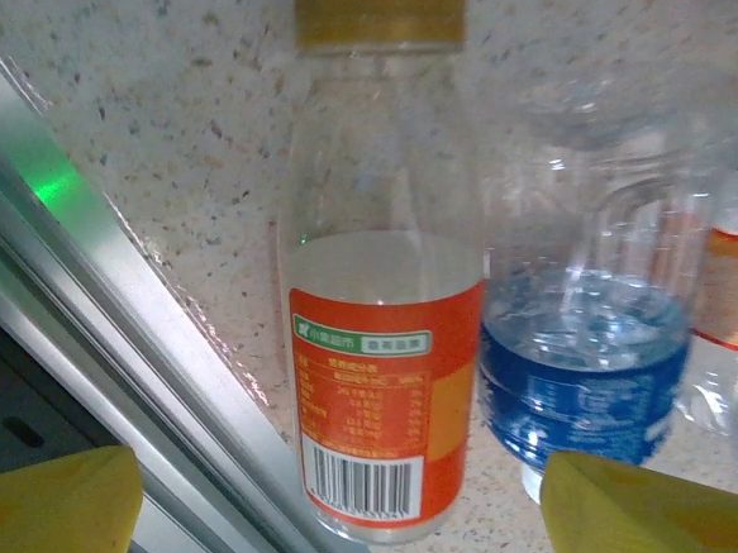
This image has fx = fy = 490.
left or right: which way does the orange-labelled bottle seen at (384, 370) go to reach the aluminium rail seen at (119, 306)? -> left
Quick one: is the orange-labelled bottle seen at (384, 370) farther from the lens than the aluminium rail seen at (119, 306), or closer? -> closer
